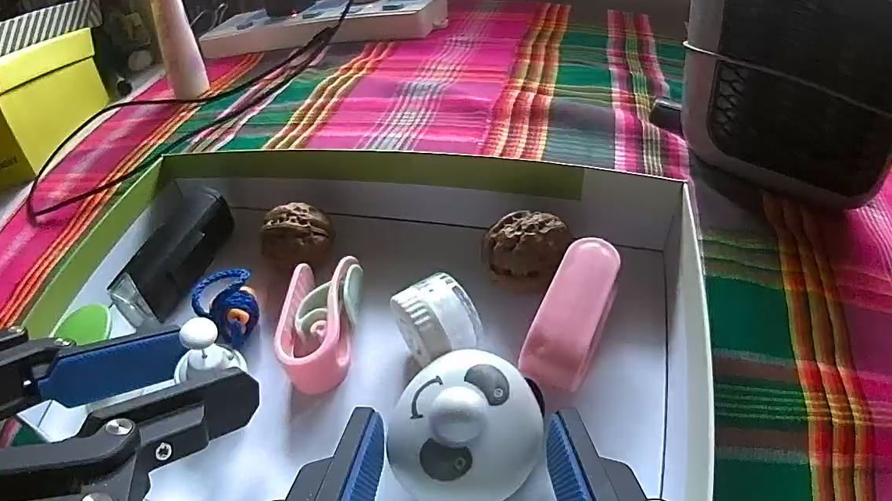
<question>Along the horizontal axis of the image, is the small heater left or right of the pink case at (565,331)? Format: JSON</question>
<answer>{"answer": "right"}</answer>
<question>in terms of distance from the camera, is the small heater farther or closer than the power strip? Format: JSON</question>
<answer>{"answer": "closer"}</answer>
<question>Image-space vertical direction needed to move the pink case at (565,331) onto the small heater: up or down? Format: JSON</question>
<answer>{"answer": "up"}</answer>
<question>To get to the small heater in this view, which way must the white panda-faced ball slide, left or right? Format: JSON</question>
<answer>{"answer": "right"}</answer>
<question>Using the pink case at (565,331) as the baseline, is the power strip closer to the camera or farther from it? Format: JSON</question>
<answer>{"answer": "farther"}</answer>
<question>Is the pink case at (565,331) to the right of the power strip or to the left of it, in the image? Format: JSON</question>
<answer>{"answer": "right"}</answer>
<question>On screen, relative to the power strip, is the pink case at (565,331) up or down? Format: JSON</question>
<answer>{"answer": "down"}</answer>
